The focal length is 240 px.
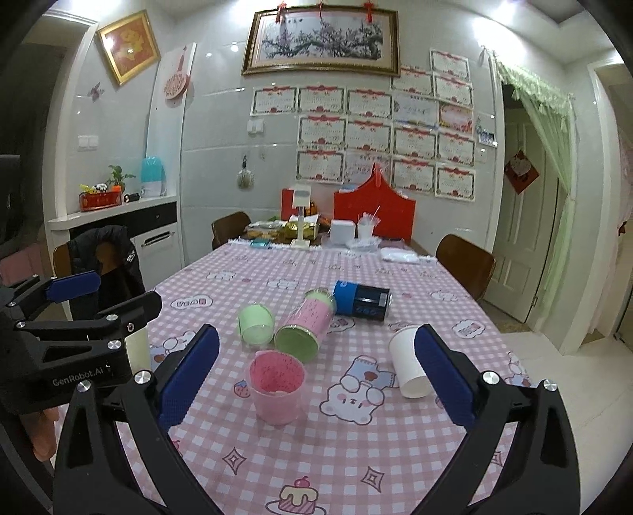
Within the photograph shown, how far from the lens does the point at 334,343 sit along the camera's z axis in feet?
1.309

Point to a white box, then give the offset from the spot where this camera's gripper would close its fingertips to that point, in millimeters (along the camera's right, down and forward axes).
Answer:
(342, 234), offset (111, -135, 881)

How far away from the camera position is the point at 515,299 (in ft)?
5.622

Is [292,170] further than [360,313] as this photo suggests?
Yes

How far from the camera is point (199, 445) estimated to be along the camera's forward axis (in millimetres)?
187

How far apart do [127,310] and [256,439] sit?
0.673 feet

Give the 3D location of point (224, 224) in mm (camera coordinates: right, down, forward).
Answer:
(-408, -149, 1039)

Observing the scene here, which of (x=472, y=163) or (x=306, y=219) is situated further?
(x=472, y=163)

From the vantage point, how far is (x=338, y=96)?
46.75 inches

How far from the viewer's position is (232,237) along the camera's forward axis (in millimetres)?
1058

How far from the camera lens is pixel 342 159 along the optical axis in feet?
4.279

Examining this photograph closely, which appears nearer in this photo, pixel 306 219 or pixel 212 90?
pixel 306 219

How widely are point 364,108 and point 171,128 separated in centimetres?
129.3

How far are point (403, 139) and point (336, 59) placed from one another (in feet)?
2.111

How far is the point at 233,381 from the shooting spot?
0.966 ft

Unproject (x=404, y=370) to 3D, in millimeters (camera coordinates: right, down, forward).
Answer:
(115, 145, 278)

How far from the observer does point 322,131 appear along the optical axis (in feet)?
4.160

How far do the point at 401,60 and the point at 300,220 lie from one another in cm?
121.6

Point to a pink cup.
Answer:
(277, 390)
